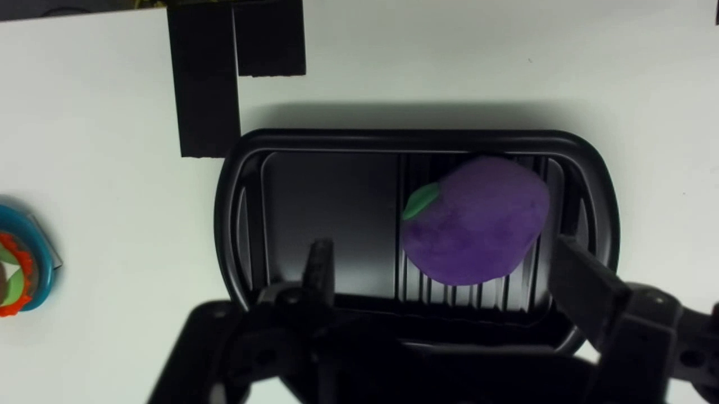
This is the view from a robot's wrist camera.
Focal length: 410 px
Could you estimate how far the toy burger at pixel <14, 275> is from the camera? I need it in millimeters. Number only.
340
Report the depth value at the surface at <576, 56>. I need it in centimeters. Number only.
25.4
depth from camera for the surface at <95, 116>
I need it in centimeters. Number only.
32.3
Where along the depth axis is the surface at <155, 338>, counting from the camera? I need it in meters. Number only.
0.363
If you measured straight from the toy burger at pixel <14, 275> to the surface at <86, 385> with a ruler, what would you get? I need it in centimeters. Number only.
12.6
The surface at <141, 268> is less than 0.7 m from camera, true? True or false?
True
